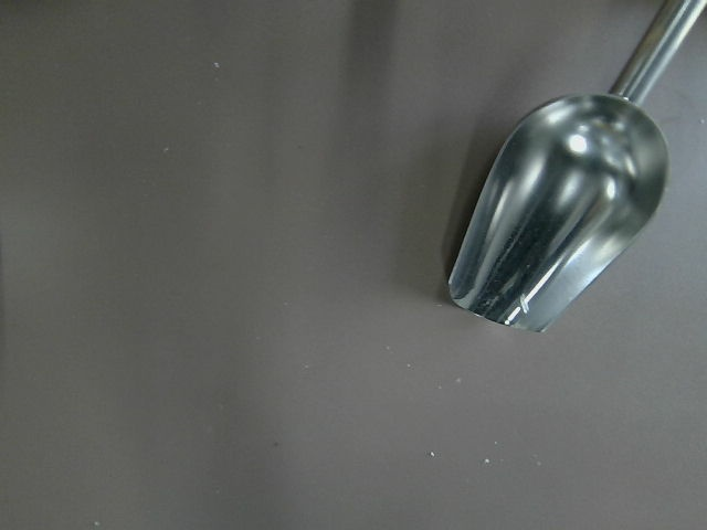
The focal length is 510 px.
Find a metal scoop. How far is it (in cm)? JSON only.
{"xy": [576, 184], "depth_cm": 29.3}
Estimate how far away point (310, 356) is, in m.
0.33
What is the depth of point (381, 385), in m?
0.34
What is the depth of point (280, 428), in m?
0.34
